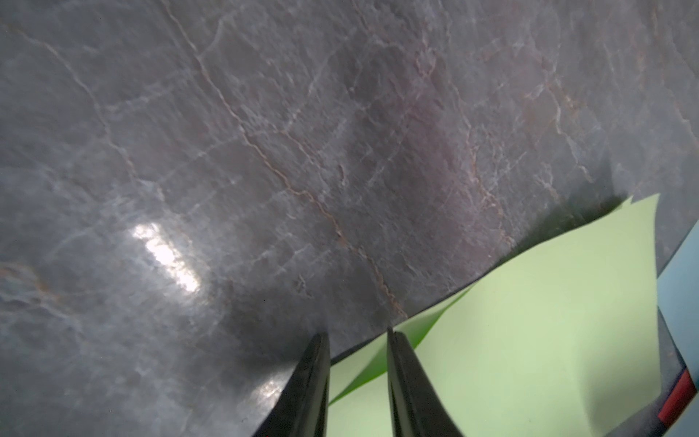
**Going 5.3 centimetres along the direction the fingers point: short of the light green sheet at (540,358) still?**
no

**Which way, and how far, should the hand shift sideways to be centered on the light green sheet at (540,358)? A rough figure will do.**
The side-to-side move that centers the gripper on the light green sheet at (540,358) is 10 centimetres right.

